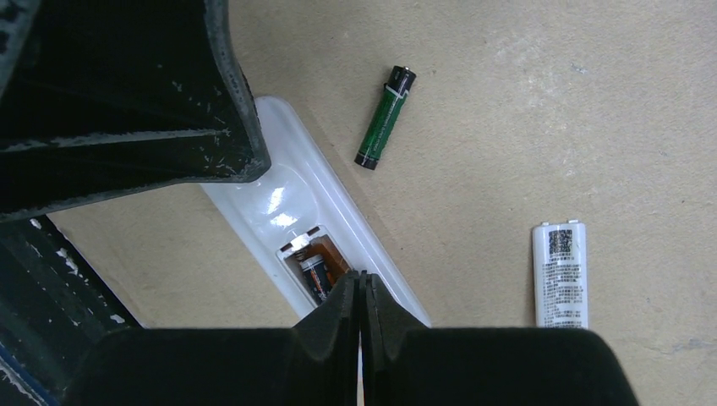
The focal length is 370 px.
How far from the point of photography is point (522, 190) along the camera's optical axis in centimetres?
16.5

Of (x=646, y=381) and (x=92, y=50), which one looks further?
(x=646, y=381)

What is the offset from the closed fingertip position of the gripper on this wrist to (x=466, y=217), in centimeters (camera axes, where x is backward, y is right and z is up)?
(-2.0, 4.8, 2.2)

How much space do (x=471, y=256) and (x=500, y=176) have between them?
40 mm

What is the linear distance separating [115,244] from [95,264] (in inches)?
0.62

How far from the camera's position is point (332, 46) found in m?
0.150

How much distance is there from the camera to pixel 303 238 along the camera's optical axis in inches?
5.86

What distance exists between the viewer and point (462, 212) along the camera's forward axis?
168mm

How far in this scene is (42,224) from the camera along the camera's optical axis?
17.0 cm

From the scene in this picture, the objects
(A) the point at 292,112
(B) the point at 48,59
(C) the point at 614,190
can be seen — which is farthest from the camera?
(C) the point at 614,190

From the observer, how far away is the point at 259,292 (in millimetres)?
179

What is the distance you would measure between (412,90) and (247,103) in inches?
3.37

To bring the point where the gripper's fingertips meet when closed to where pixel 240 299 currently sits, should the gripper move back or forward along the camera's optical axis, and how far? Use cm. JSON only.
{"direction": "forward", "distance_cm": 3.2}

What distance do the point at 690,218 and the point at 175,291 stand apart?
247 mm

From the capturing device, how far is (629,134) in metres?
0.158

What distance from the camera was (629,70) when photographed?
152 millimetres

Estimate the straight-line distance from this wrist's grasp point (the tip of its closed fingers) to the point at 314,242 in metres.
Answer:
0.022

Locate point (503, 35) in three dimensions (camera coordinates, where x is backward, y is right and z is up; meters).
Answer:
(-0.149, 0.056, 0.070)

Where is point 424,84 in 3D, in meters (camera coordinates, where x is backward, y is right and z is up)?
(-0.154, 0.025, 0.052)

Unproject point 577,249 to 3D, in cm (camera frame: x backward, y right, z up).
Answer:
(-16.8, 9.8, -1.9)

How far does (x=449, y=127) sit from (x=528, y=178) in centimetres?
4.3

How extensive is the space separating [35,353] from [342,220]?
17.6cm

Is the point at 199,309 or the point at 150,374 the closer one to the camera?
the point at 150,374

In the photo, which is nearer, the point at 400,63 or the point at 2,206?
the point at 2,206

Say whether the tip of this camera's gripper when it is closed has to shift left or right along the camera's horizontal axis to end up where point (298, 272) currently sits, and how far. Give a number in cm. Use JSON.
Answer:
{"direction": "left", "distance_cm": 2.6}

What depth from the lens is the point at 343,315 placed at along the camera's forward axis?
0.300ft

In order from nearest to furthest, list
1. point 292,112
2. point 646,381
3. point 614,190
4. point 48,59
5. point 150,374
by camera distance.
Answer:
point 150,374
point 48,59
point 292,112
point 614,190
point 646,381
